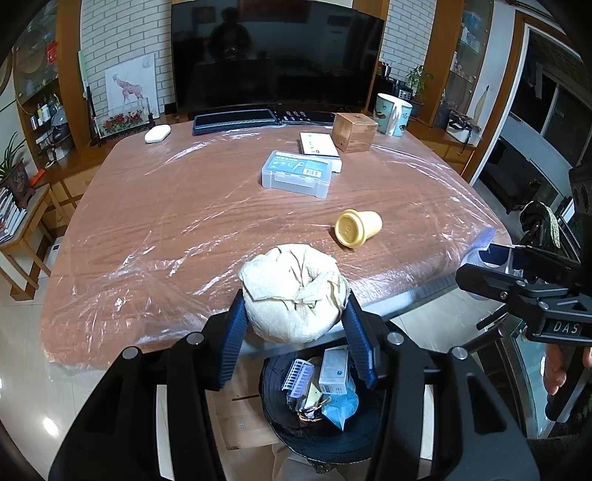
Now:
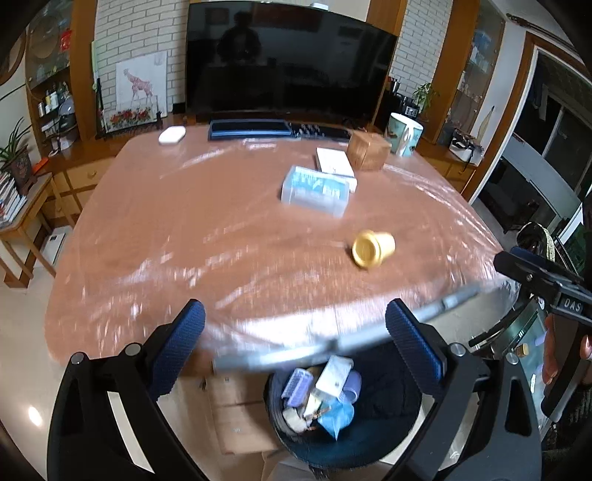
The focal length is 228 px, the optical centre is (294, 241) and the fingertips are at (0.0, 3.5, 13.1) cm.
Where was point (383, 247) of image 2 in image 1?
[367, 226]
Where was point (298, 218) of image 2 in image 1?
[280, 202]
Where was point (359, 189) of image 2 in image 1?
[345, 169]
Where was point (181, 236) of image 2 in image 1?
[162, 229]
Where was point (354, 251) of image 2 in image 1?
[337, 232]
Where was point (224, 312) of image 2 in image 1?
[201, 299]
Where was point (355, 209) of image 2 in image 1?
[340, 190]
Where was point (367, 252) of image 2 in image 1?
[350, 232]
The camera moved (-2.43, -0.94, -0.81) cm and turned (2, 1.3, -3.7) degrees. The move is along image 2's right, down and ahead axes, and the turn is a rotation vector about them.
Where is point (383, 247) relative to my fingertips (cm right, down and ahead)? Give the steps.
In image 1: (367, 226)
Lens distortion: too large to triangulate
Depth by eye ≈ 21.0 cm
Right of the camera ≈ 8.8 cm
Down from the camera ≈ 0.6 cm
From the fingertips = (right, down, depth) - fingertips = (8.8, 0.6, 21.0) - (0.0, 3.5, 13.1) = (8.8, -2.9, 7.9) cm
Is that point where the fingertips would close? no
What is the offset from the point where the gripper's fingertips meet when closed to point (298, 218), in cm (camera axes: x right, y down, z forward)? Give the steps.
In image 1: (280, 202)
Lens distortion: small
With the camera's turn undone = (280, 202) rotated by (-2, -1.3, 3.7) degrees = (277, 209)
Parallax in x = 277 - 298 = -21 px
Pixels from centre = 277 - 294 = -17 px
Depth = (focal length × move right - pixels from centre × move ahead) / parallax = (228 × (-2.43) - (-17) × (-0.81)) / (-21) = (-554.04 - 13.77) / (-21) = -567.81 / (-21) = 27.0 cm
Right of the camera = (x - centre x) × depth / focal length = (298 - 294) × 27.0 / 228 = 0.5 cm
Down from the camera = (y - centre y) × depth / focal length = (218 - 241) × 27.0 / 228 = -2.7 cm
From the fingertips = (right, down, depth) - fingertips = (0.5, -2.7, 27.0) - (0.0, 3.5, 13.1) = (0.5, -6.2, 13.9) cm
Is that point where the fingertips would close? no
